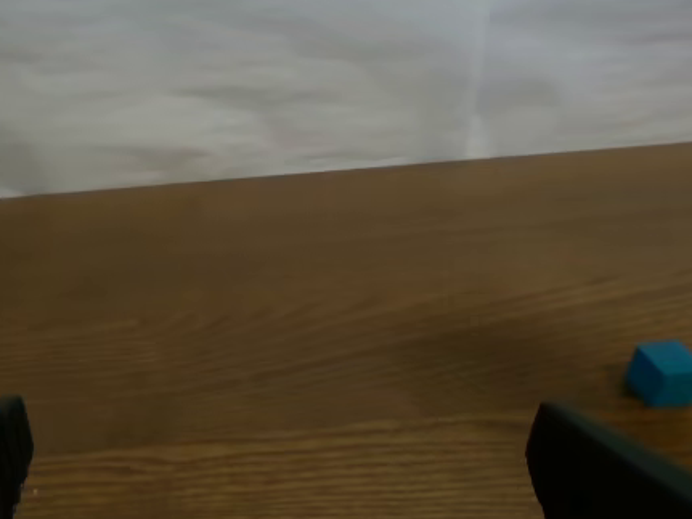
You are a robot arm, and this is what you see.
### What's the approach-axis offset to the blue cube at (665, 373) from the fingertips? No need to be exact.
Looks like 17 cm.

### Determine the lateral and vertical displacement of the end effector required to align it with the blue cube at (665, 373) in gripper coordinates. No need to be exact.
It's 21 cm right and 12 cm down in the gripper's frame.

